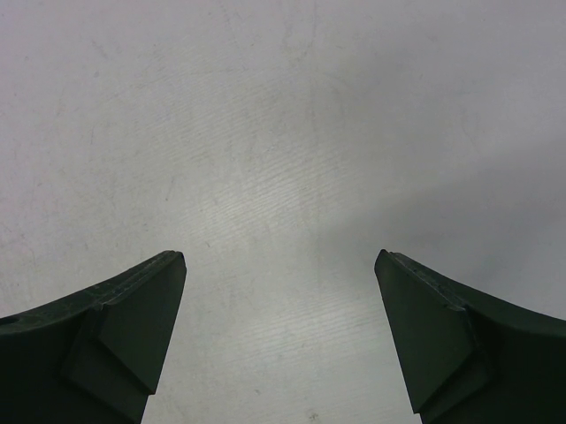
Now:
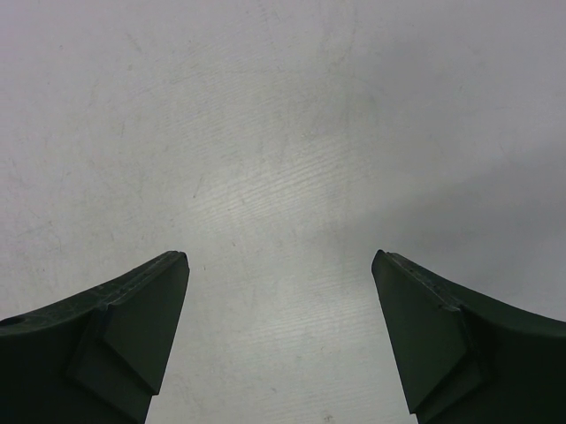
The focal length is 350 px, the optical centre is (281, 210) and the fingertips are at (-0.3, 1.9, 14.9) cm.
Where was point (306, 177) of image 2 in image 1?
[277, 173]
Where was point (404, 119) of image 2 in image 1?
[369, 110]
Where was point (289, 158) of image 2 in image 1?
[259, 155]
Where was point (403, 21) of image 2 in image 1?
[362, 14]
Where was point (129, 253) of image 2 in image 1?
[104, 261]
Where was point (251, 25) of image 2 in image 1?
[214, 26]
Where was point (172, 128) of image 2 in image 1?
[141, 132]
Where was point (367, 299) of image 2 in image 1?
[345, 291]
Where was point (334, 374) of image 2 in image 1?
[317, 370]
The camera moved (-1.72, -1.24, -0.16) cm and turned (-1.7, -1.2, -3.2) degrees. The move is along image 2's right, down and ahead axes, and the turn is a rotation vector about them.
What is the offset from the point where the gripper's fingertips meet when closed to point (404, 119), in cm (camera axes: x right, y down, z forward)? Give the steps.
Match in image 1: (369, 110)
Lens distortion: small
Without the rotation = (369, 110) rotated by (1.7, 1.2, 3.2) degrees = (383, 103)
Parallax in x = 383 - 404 = -21 px
Pixels from centre = 383 - 281 = 102 px
Depth = (focal length * move right - pixels from centre * move ahead) / parallax = (350 * (-1.72) - 102 * (-0.16)) / (-21) = (-602 - (-16.32)) / (-21) = -585.68 / (-21) = 27.9 cm
Right of the camera = (x - centre x) * depth / focal length = (404 - 281) * 27.9 / 350 = 9.8 cm
Down from the camera = (y - centre y) * depth / focal length = (119 - 210) * 27.9 / 350 = -7.3 cm
From the fingertips = (right, down, depth) - fingertips = (9.8, -7.3, 27.9) - (-0.3, 1.9, 14.9) = (10.1, -9.2, 13.0) cm
Would closing now pinch that exact spot? no
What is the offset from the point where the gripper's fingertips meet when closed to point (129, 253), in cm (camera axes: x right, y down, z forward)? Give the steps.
Match in image 1: (104, 261)
Lens distortion: small
Without the rotation = (104, 261) rotated by (1.7, 1.2, 3.2) degrees = (111, 240)
Parallax in x = 111 - 129 = -18 px
Pixels from centre = 111 - 281 = -170 px
Depth = (focal length * move right - pixels from centre * move ahead) / parallax = (350 * (-1.72) - (-170) * (-0.16)) / (-18) = (-602 - 27.2) / (-18) = -629.2 / (-18) = 35.0 cm
Right of the camera = (x - centre x) * depth / focal length = (129 - 281) * 35.0 / 350 = -15.2 cm
Down from the camera = (y - centre y) * depth / focal length = (253 - 210) * 35.0 / 350 = 4.3 cm
From the fingertips = (right, down, depth) - fingertips = (-15.2, 4.3, 35.0) - (-0.3, 1.9, 14.9) = (-14.9, 2.4, 20.1) cm
Would closing now pinch that exact spot? no
